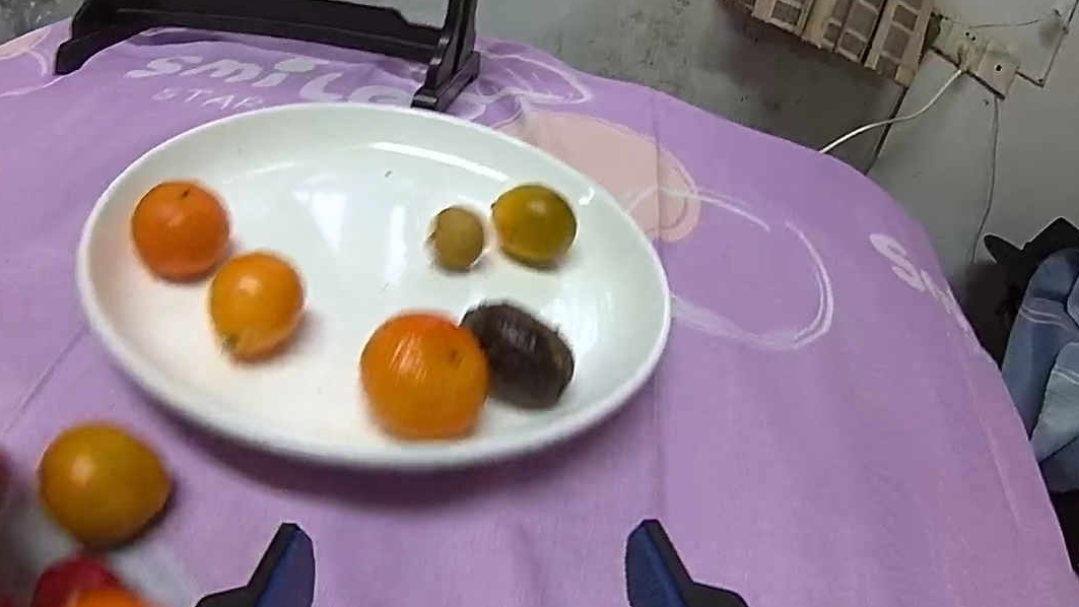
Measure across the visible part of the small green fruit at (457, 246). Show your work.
Physical size ≈ 3.1 cm
Edge pixels: (457, 205), (457, 272)
Apparent size = 272 − 205 = 67 px
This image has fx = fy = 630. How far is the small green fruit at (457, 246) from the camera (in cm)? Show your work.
Distance from the camera = focal length × physical size ÷ apparent size = 630 × 3.1 ÷ 67 = 29.1 cm
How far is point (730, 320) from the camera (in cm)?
30.1
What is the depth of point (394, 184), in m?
0.338
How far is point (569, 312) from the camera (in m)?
0.283
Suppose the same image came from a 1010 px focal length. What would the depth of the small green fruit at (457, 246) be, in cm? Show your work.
Distance from the camera = focal length × physical size ÷ apparent size = 1010 × 3.1 ÷ 67 = 46.7 cm
